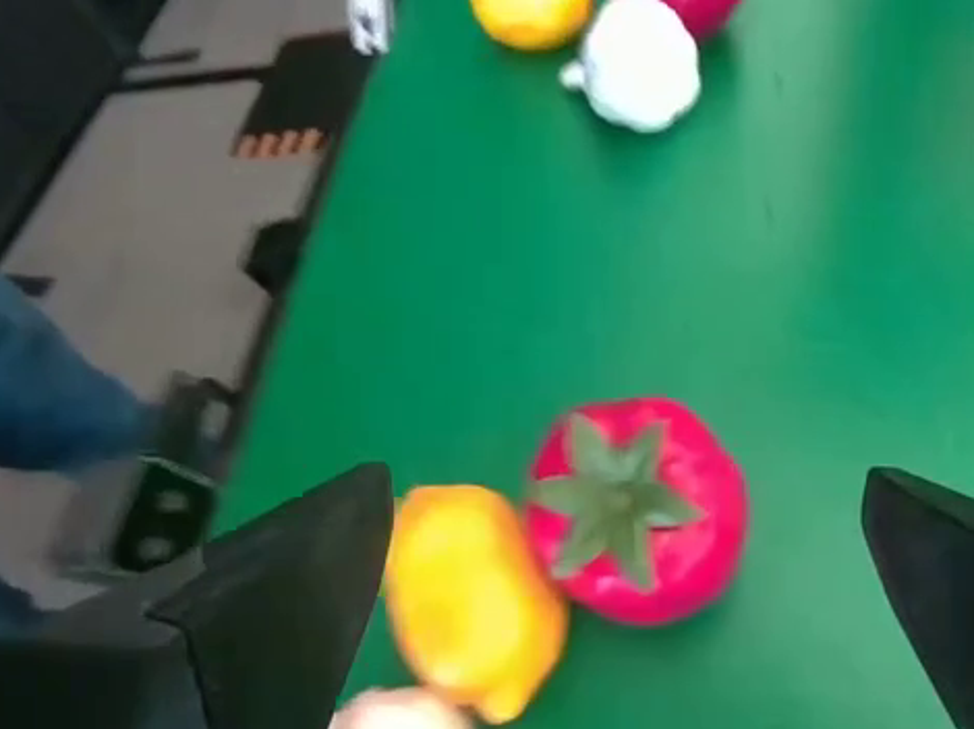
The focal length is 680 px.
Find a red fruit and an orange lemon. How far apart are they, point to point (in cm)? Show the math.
Red fruit: pixel (635, 510), depth ≈ 18.0 cm
Orange lemon: pixel (469, 603), depth ≈ 19.4 cm
Difference in the image plane ≈ 5.5 cm
Depth difference = 19.4 − 18.0 = 1.4 cm
Straight-line distance = √(difference in the image plane² + depth difference²) = √(5.5² + 1.4²) = 5.7 cm
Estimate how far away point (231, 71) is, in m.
2.008
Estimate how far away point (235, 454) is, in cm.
29.2
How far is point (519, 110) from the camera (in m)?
0.364
